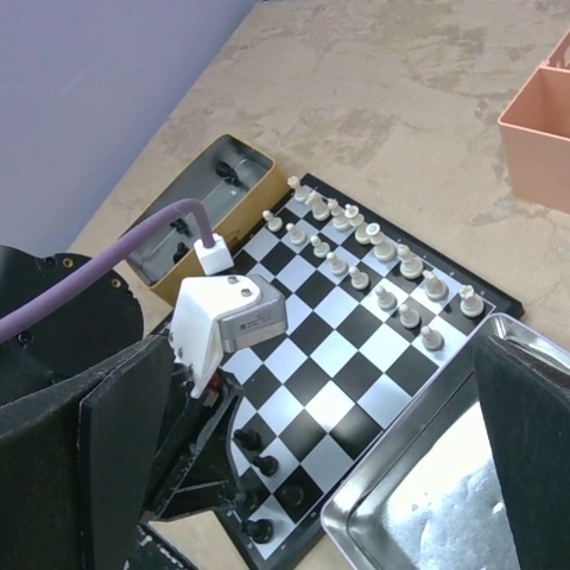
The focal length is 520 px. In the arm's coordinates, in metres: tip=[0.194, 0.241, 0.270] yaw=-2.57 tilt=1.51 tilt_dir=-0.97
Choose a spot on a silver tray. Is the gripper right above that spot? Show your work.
Silver tray: pixel (412, 515)
Where the gripper would land: (483, 515)
Error right in the image ≈ -0.049 m
Error up in the image ≈ 0.004 m
Image right, in the arm's axes = (cos(yaw), sin(yaw)) = (cos(-2.57), sin(-2.57)) = (-0.841, -0.541)
Image up, in the arm's axes = (-sin(yaw), cos(yaw)) = (0.541, -0.841)
Move = error right × image right + error up × image up = -0.049 × (-0.841, -0.541) + 0.004 × (0.541, -0.841) = (0.043, 0.023) m
Target = tip + move = (0.194, 0.241) + (0.043, 0.023) = (0.237, 0.264) m
Distance to move = √(0.043² + 0.023²) = 0.049 m
Lined up (within 0.02 m)? 0.049 ≥ 0.02, so no
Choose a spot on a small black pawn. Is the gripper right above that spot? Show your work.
Small black pawn: pixel (266, 463)
Where the gripper would land: (483, 515)
Error right in the image ≈ -0.158 m
Error up in the image ≈ 0.049 m
Image right, in the arm's axes = (cos(yaw), sin(yaw)) = (cos(-2.57), sin(-2.57)) = (-0.841, -0.541)
Image up, in the arm's axes = (-sin(yaw), cos(yaw)) = (0.541, -0.841)
Move = error right × image right + error up × image up = -0.158 × (-0.841, -0.541) + 0.049 × (0.541, -0.841) = (0.159, 0.044) m
Target = tip + move = (0.194, 0.241) + (0.159, 0.044) = (0.353, 0.285) m
Distance to move = √(0.159² + 0.044²) = 0.165 m
Lined up (within 0.02 m)? 0.165 ≥ 0.02, so no
